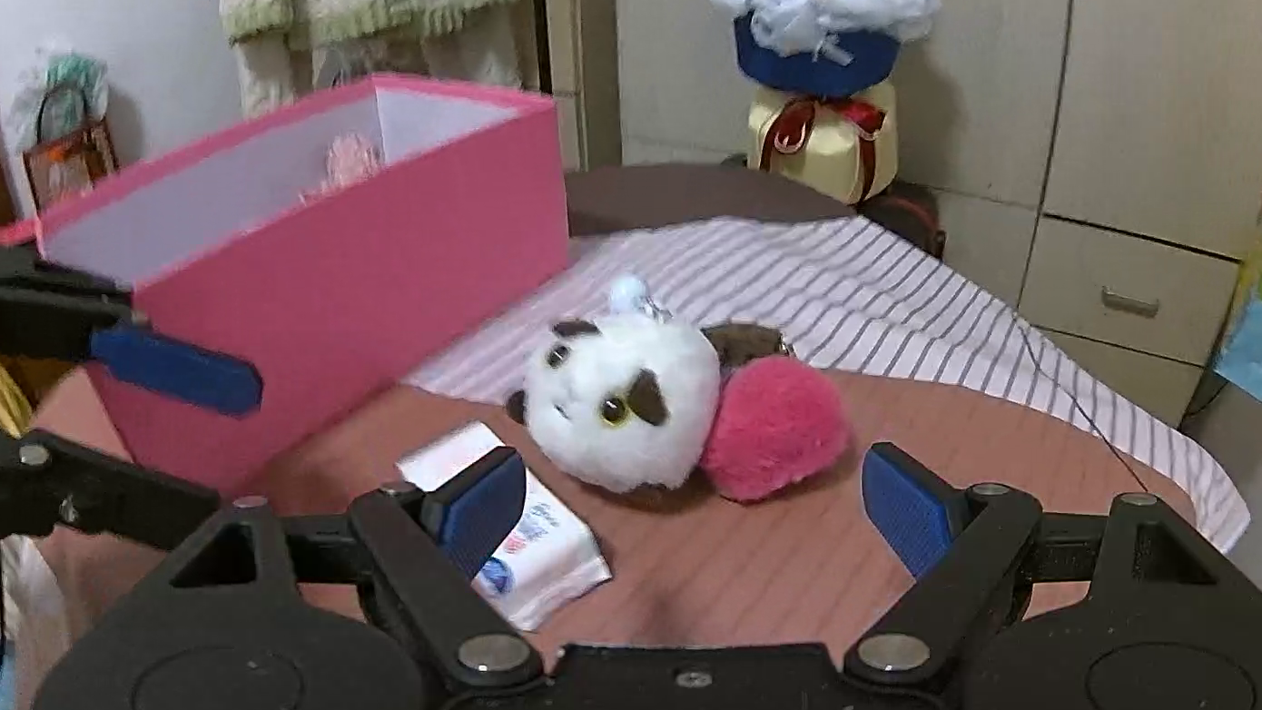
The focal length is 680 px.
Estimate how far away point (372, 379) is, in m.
0.310
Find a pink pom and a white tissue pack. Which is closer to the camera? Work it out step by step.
Pink pom: pixel (774, 431), depth ≈ 24.5 cm
White tissue pack: pixel (538, 536), depth ≈ 21.8 cm
Compare the depths: 21.8 < 24.5
Answer: white tissue pack
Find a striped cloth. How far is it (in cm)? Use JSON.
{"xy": [829, 290], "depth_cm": 40.9}
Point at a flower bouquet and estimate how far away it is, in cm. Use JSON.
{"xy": [820, 9], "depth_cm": 64.1}
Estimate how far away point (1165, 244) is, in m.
0.806
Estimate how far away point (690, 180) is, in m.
0.556
